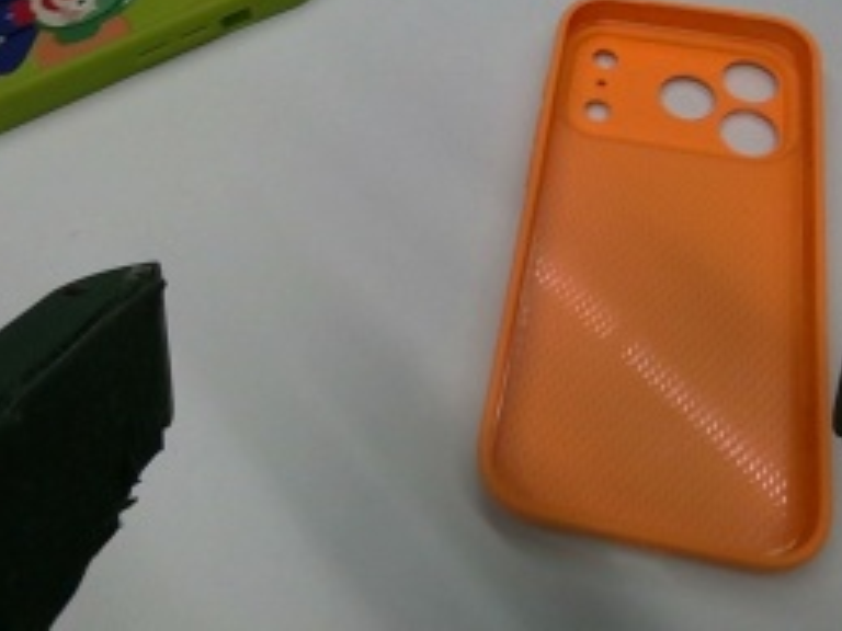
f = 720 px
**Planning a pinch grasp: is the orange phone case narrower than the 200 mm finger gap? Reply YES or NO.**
YES

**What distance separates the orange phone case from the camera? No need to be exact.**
185 mm

